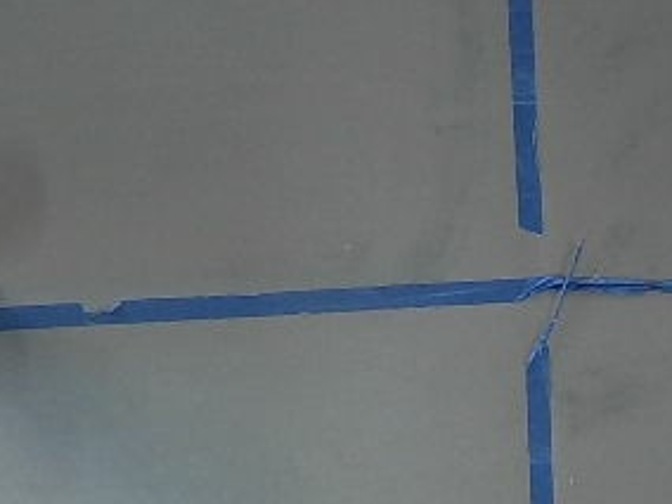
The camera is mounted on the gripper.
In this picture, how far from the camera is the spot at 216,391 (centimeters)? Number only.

46.8

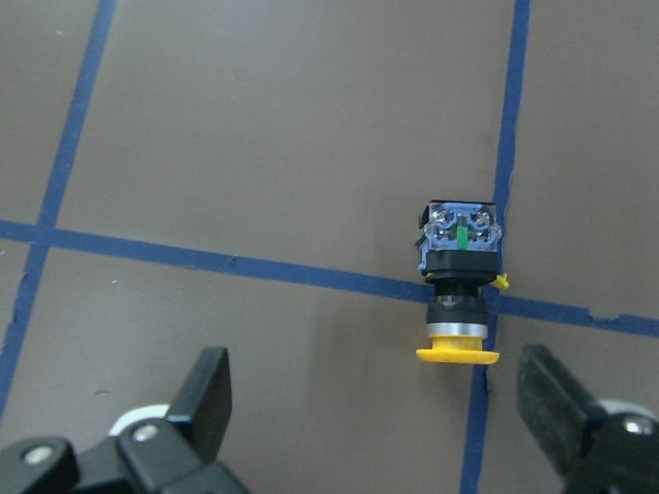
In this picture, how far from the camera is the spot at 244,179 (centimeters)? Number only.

26.1

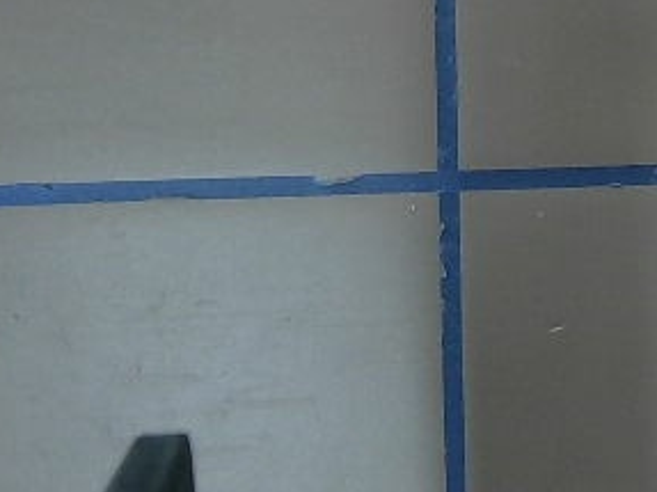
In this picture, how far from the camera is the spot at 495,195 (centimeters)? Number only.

50.0

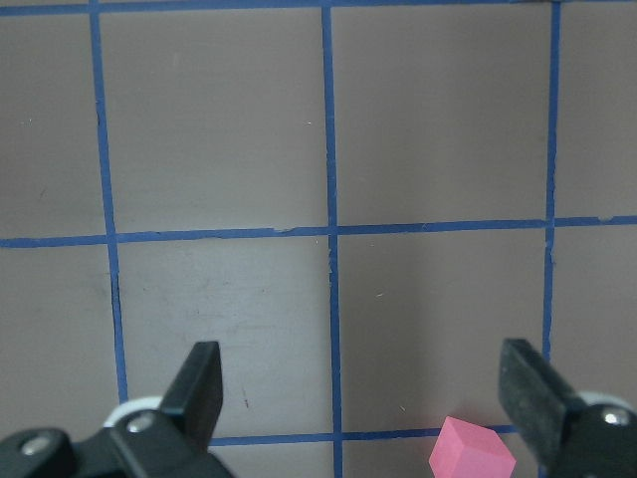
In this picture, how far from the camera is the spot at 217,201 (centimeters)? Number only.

49.6

